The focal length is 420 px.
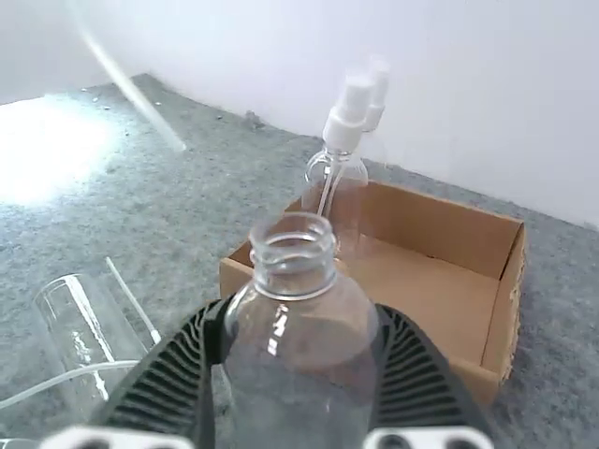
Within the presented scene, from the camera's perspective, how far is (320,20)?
0.51 metres

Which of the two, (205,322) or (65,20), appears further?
(65,20)

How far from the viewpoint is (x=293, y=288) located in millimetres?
106

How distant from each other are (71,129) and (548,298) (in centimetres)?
54.6

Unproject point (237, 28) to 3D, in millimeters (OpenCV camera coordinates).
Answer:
(-99, -275, 590)

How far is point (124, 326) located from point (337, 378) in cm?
20.7

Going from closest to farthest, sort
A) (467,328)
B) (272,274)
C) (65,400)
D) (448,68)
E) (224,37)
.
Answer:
(272,274), (65,400), (467,328), (448,68), (224,37)

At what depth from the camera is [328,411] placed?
110mm

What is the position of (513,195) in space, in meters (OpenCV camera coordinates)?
(0.230, -0.033, 0.474)

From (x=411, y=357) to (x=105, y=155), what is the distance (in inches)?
18.14

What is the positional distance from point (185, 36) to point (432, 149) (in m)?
0.42

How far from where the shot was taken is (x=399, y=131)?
0.52 metres

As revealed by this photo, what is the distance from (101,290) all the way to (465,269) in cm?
27.8

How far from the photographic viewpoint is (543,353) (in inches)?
10.82

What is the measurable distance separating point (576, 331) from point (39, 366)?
0.34m

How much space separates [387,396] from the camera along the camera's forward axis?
0.296ft

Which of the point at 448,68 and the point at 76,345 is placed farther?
the point at 448,68

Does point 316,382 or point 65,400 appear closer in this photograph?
point 316,382

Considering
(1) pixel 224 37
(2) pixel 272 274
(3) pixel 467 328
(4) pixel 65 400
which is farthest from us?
(1) pixel 224 37

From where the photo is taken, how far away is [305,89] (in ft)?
1.88

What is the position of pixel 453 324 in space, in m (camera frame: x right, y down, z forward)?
(0.101, 0.068, 0.293)

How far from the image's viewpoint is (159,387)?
90 mm

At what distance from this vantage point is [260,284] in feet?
0.36
